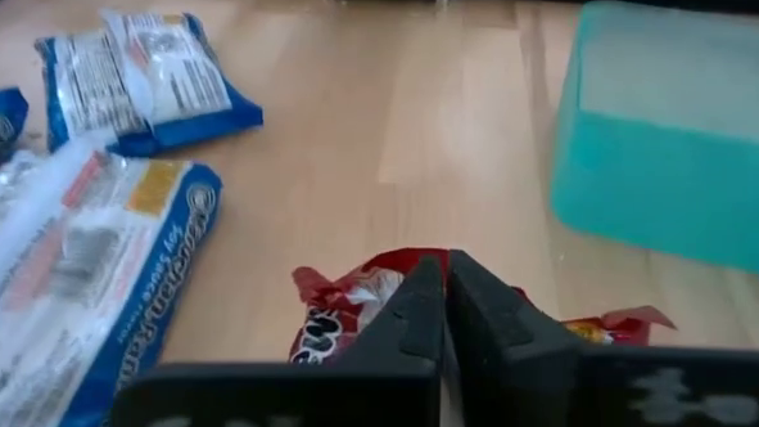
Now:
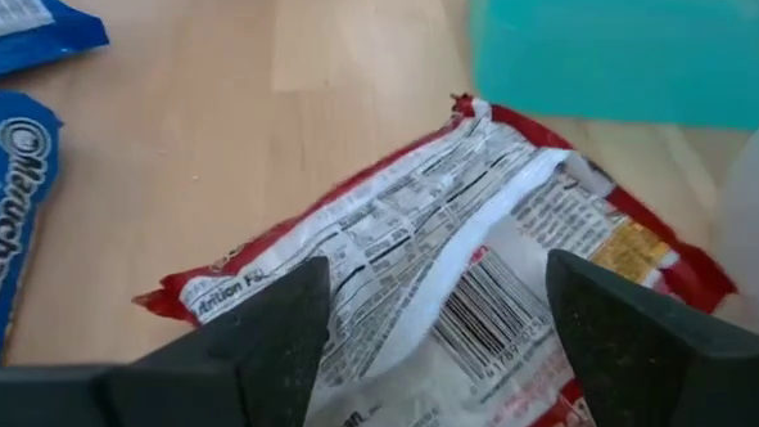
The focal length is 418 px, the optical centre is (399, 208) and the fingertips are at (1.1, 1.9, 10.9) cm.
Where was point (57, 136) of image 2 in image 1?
[218, 196]
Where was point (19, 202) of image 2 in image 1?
[189, 245]
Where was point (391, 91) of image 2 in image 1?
[474, 194]
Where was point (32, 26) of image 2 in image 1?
[218, 110]
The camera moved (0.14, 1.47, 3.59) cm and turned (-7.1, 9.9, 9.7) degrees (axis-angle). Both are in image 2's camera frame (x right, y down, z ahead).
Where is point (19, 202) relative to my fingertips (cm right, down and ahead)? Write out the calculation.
Match in image 1: (189, 245)
Lens distortion: small
Corrected for the turn = (189, 245) rotated by (7.1, -9.9, -9.7) degrees = (98, 239)
Disparity in x = 98 - 19 = 79 px
Pixels from centre = 98 - 399 = -301 px
Depth = (focal length * move right - pixels from centre * move ahead) / disparity = (418 * 0.14 - (-301) * 3.59) / 79 = (58.52 - (-1080.59)) / 79 = 1139.11 / 79 = 14.4 cm
Right of the camera = (x - centre x) * depth / focal length = (19 - 399) * 14.4 / 418 = -13.1 cm
Down from the camera = (y - centre y) * depth / focal length = (202 - 208) * 14.4 / 418 = -0.2 cm
From the fingertips = (right, down, depth) - fingertips = (-13.1, -0.2, 14.4) - (1.1, 1.9, 10.9) = (-14.2, -2.1, 3.5) cm
Is that point where the fingertips would close? no
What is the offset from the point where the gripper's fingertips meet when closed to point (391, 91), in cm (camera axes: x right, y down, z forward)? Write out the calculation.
Match in image 1: (474, 194)
Lens distortion: small
Corrected for the turn = (474, 194) rotated by (7.1, -9.9, -9.7) degrees = (394, 136)
Disparity in y = 136 - 91 = 45 px
Pixels from centre = 136 - 208 = -72 px
Depth = (focal length * move down - pixels from centre * move ahead) / disparity = (418 * 1.47 - (-72) * 3.59) / 45 = (614.46 - (-258.48)) / 45 = 872.94 / 45 = 19.4 cm
Right of the camera = (x - centre x) * depth / focal length = (391 - 399) * 19.4 / 418 = -0.4 cm
Down from the camera = (y - centre y) * depth / focal length = (91 - 208) * 19.4 / 418 = -5.4 cm
From the fingertips = (right, down, depth) - fingertips = (-0.4, -5.4, 19.4) - (1.1, 1.9, 10.9) = (-1.5, -7.3, 8.5) cm
Is that point where the fingertips would close? no
